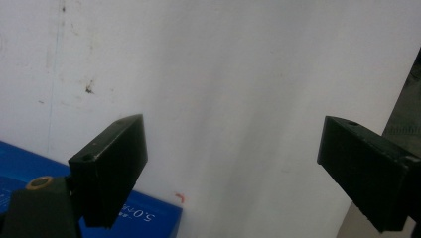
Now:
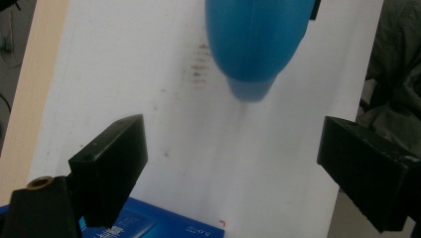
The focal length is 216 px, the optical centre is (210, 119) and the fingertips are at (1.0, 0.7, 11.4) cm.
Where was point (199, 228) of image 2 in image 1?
[138, 208]
